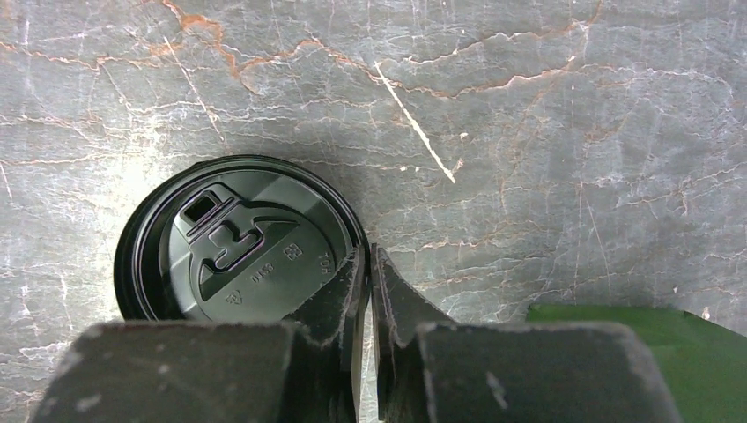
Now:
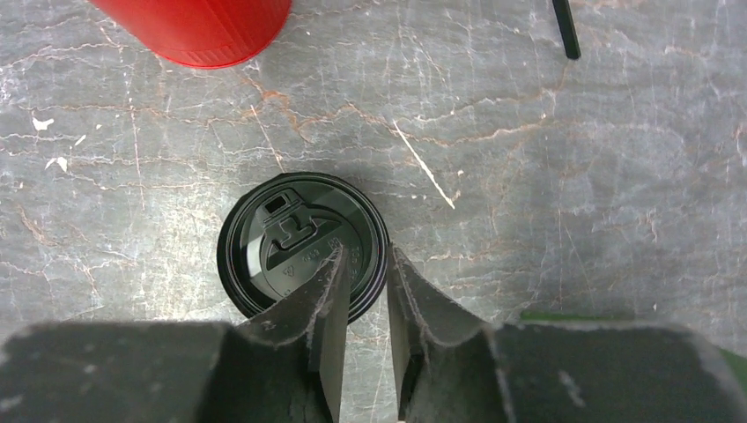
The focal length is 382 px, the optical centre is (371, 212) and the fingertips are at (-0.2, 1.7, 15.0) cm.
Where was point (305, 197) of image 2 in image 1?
[242, 193]
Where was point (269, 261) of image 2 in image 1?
[203, 289]
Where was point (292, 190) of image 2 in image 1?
[222, 186]
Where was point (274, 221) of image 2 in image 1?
[201, 233]
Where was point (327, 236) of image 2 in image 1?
[280, 244]
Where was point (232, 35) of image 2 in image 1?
out of view
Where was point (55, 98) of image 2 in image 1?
out of view
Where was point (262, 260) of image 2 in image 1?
[193, 288]
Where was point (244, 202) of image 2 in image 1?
[159, 197]
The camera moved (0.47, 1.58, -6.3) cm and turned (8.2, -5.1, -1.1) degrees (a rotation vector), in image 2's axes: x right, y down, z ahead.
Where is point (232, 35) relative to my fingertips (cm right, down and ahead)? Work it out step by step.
Same point in image 1: out of view, so can't triangulate
Depth: about 19.8 cm
Right of the camera: about -7.3 cm
Down from the camera: about -9.3 cm
From the fingertips = (right, down, depth) - fingertips = (-7.3, -9.3, 19.8) - (-0.2, 1.7, 15.0) = (-7.1, -11.0, 4.8) cm
Would the fingertips close on that exact spot? no
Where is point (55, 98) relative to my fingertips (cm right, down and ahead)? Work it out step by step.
Same point in image 1: out of view, so can't triangulate
Depth: about 22.2 cm
Right of the camera: about -18.6 cm
Down from the camera: about -6.7 cm
From the fingertips = (right, down, depth) - fingertips = (-18.6, -6.7, 22.2) - (-0.2, 1.7, 15.0) = (-18.4, -8.4, 7.2) cm
Would the fingertips close on that exact spot? no
